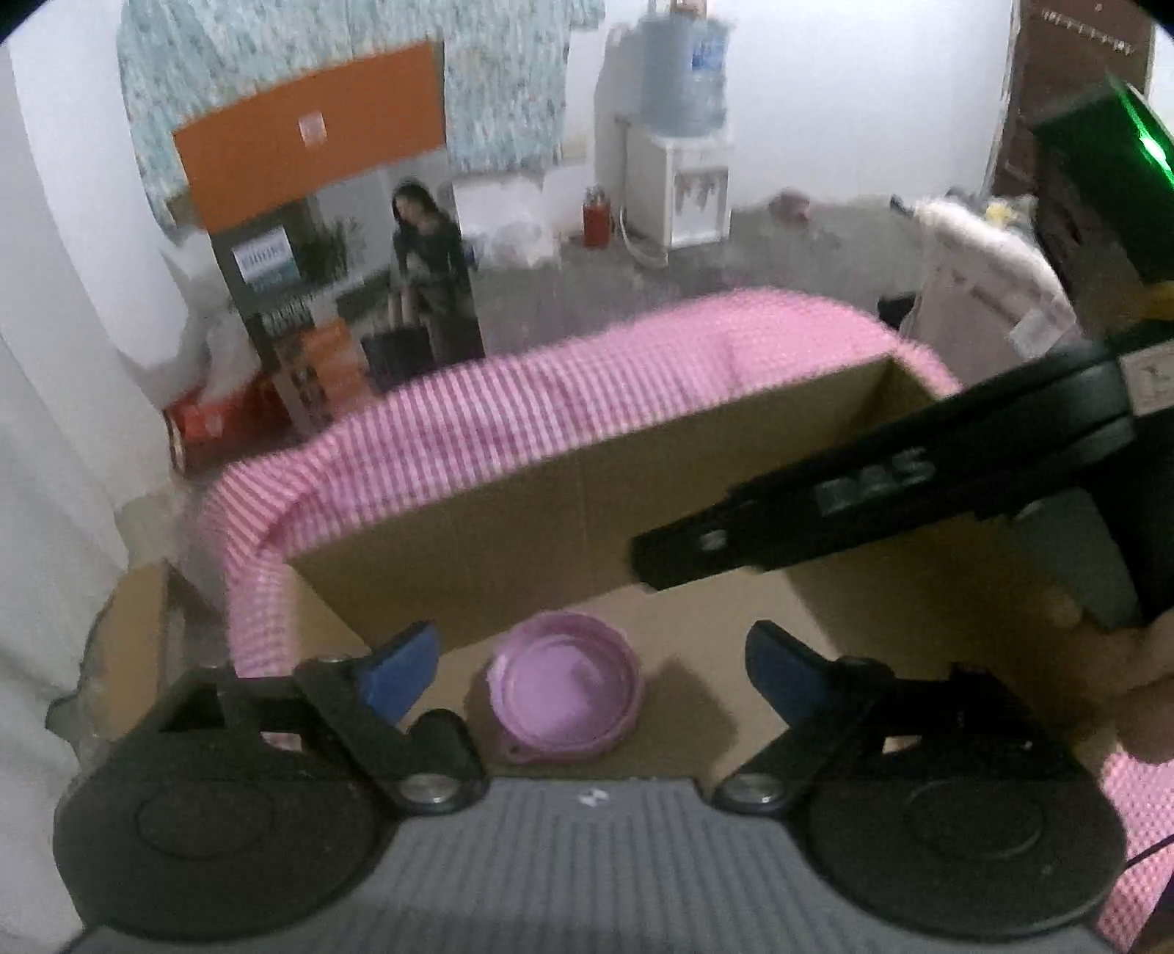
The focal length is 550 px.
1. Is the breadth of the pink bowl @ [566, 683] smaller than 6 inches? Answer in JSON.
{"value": true}
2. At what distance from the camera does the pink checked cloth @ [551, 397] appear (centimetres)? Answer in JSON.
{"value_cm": 36.1}
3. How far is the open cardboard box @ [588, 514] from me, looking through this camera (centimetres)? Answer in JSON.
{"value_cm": 24.4}
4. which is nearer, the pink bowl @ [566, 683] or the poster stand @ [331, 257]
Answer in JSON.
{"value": "pink bowl"}
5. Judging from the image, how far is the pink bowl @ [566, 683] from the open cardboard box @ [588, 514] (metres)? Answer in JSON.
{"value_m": 0.085}
